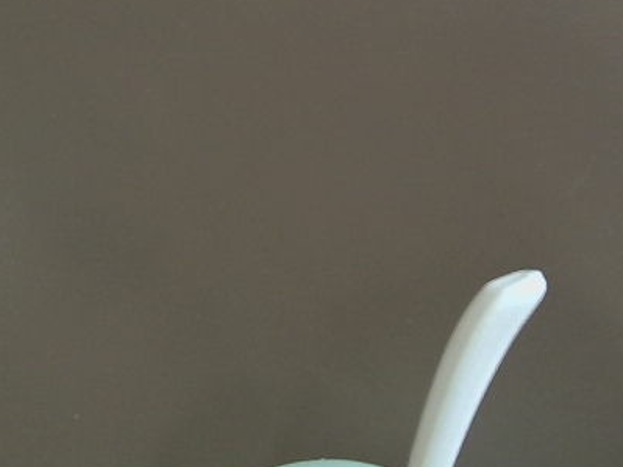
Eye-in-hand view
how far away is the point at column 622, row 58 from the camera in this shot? The point at column 622, row 58 appears at a camera distance of 9.3 in.
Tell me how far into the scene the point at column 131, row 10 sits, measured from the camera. Looking through the camera, the point at column 131, row 10 is about 11.7 in away.
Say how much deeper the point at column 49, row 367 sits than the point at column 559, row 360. Along the viewing axis, the point at column 49, row 367 lies beyond the point at column 559, row 360 by 2.9 in.
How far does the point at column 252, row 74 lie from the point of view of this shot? The distance from the camera to the point at column 252, row 74 is 11.1 in.
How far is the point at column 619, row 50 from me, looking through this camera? The point at column 619, row 50 has a depth from the camera of 9.3 in.
